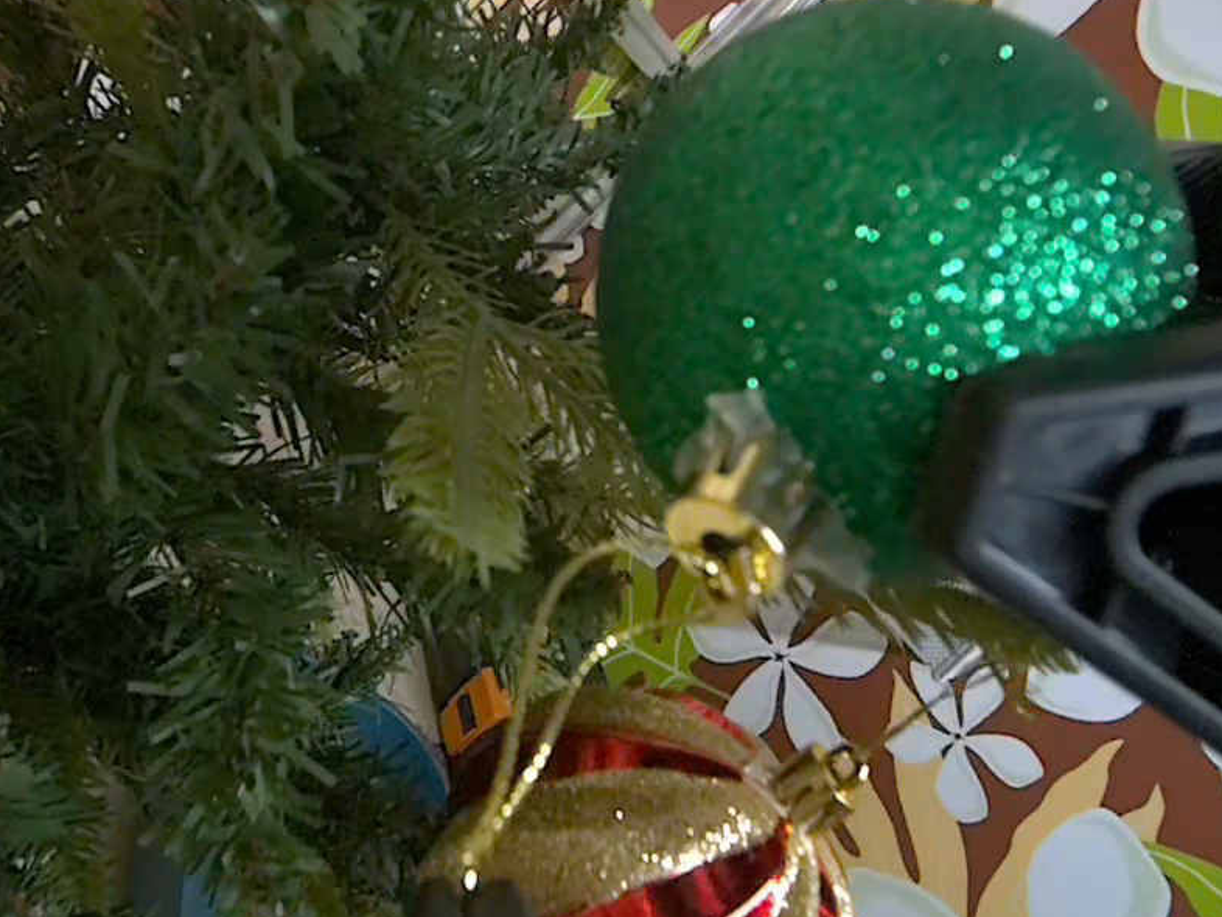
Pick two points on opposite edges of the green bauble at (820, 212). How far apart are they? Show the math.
Real size ≈ 3.8 cm
Opposite edges: (687, 75), (976, 372)
Size in the image = sqrt((976 - 687)^2 + (372 - 75)^2) = 414 px
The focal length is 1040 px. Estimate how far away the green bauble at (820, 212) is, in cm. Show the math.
Depth = focal length * real size / size in the image = 1040 * 3.8 / 414 = 9.5 cm
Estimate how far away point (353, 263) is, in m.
0.198
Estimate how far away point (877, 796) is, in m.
0.744
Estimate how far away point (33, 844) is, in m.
0.187
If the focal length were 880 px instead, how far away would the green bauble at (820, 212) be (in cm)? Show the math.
Depth = focal length * real size / size in the image = 880 * 3.8 / 414 = 8.1 cm
